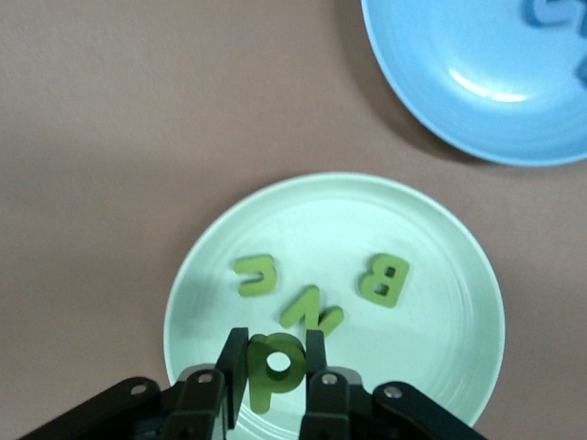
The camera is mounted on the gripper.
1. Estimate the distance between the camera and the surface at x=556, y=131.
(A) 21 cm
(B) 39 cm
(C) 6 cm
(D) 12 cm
(A) 21 cm
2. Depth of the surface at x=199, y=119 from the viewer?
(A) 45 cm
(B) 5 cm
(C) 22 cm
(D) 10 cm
(C) 22 cm
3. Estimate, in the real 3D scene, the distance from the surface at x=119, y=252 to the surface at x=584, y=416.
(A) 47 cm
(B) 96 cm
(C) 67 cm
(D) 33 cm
(D) 33 cm
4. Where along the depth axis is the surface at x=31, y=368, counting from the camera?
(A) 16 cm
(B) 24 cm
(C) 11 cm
(B) 24 cm
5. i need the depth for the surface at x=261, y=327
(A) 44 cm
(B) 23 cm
(B) 23 cm
